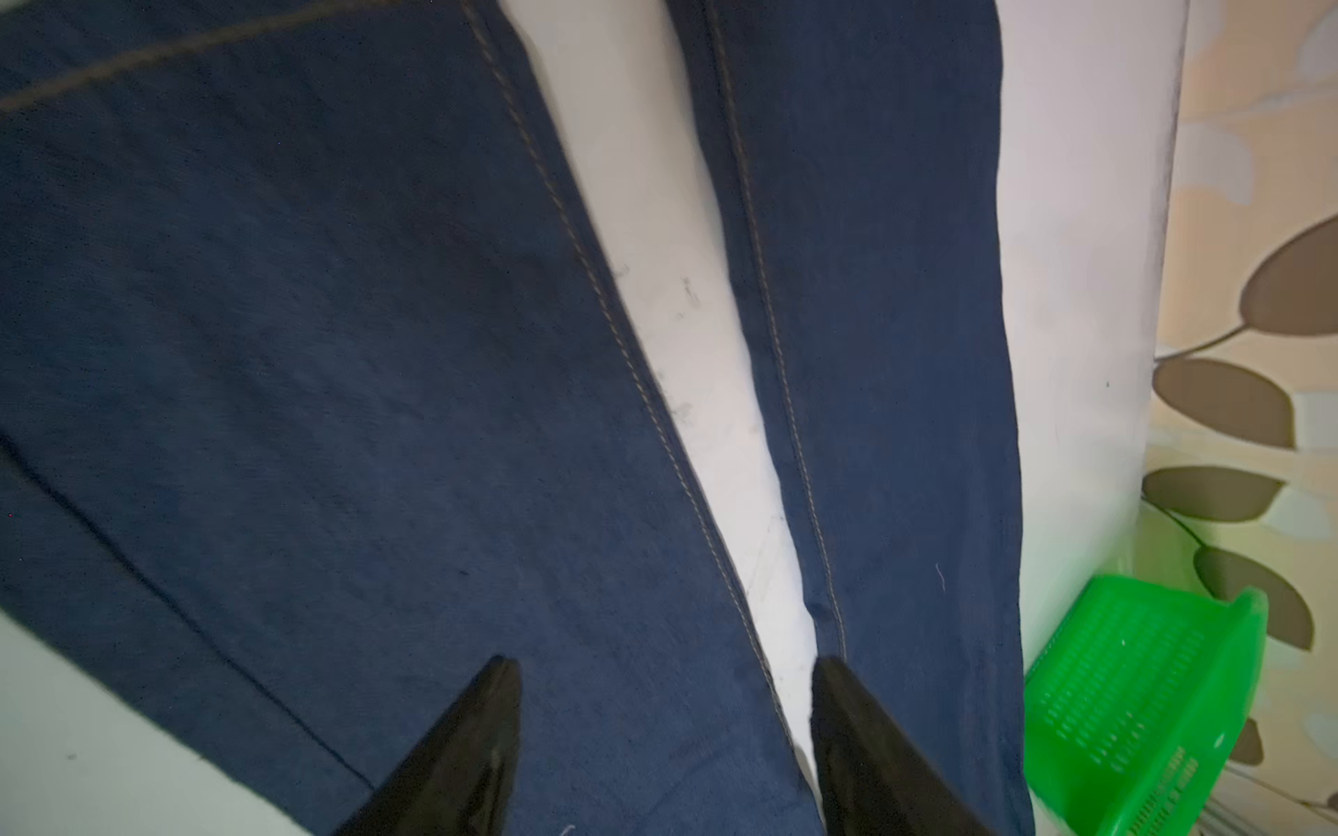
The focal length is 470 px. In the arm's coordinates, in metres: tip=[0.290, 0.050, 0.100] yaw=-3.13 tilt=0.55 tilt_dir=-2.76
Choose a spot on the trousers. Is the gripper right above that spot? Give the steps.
Trousers: at (345, 474)
Spot straight below the gripper: (540, 507)
Error right in the image ≈ -0.055 m
Error up in the image ≈ 0.023 m
Image right, in the arm's axes = (cos(yaw), sin(yaw)) = (cos(-3.13), sin(-3.13)) = (-1.000, -0.012)
Image up, in the arm's axes = (-sin(yaw), cos(yaw)) = (0.012, -1.000)
Move = error right × image right + error up × image up = -0.055 × (-1.000, -0.012) + 0.023 × (0.012, -1.000) = (0.055, -0.022) m
Target = tip + move = (0.290, 0.050) + (0.055, -0.022) = (0.345, 0.028) m
Length of the move = √(0.055² + (-0.022)²) = 0.059 m
Lined up (within 0.02 m)? 0.059 ≥ 0.02, so no
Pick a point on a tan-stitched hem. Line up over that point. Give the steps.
Tan-stitched hem: at (727, 82)
Spot straight below the gripper: (540, 507)
Error right in the image ≈ 0.071 m
Error up in the image ≈ 0.134 m
Image right, in the arm's axes = (cos(yaw), sin(yaw)) = (cos(-3.13), sin(-3.13)) = (-1.000, -0.012)
Image up, in the arm's axes = (-sin(yaw), cos(yaw)) = (0.012, -1.000)
Move = error right × image right + error up × image up = 0.071 × (-1.000, -0.012) + 0.134 × (0.012, -1.000) = (-0.069, -0.135) m
Target = tip + move = (0.290, 0.050) + (-0.069, -0.135) = (0.221, -0.085) m
Length of the move = √((-0.069)² + (-0.135)²) = 0.152 m
Lined up already (within 0.02 m)? 0.152 ≥ 0.02, so no
